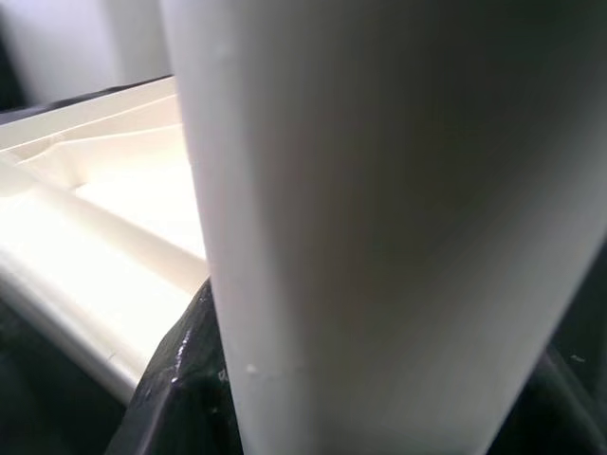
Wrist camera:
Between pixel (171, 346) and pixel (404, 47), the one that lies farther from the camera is pixel (171, 346).
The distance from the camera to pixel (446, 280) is 54 mm.
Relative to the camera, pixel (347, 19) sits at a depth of 41 mm.
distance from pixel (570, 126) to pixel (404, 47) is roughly 24 mm
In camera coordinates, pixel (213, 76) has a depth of 50 mm.
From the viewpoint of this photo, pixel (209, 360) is 60 mm away.
